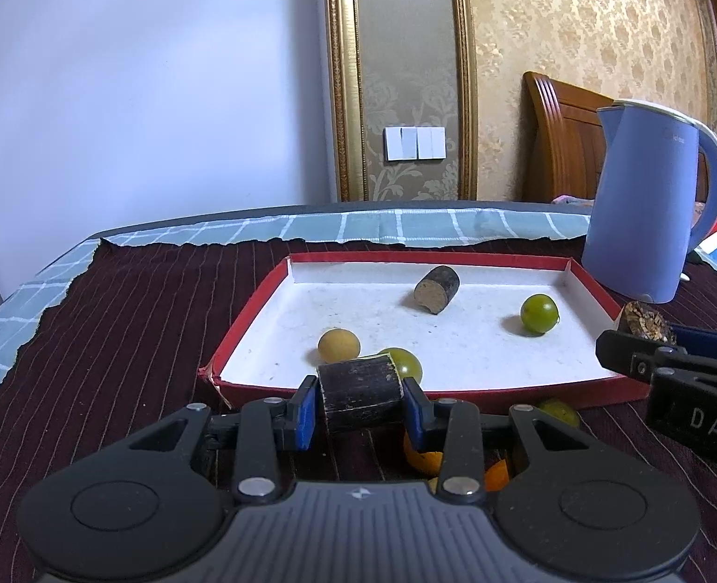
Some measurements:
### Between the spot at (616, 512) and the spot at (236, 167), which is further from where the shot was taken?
The spot at (236, 167).

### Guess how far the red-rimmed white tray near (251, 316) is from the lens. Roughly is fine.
28 centimeters.

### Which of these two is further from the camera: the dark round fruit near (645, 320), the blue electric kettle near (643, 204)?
The blue electric kettle.

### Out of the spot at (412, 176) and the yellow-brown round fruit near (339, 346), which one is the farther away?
The spot at (412, 176).

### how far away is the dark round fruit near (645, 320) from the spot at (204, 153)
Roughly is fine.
96 centimeters.

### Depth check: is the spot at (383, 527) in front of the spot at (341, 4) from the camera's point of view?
Yes.

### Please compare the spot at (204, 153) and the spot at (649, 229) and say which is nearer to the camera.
The spot at (649, 229).

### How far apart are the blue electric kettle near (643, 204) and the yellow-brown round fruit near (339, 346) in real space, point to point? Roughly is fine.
36 centimeters.

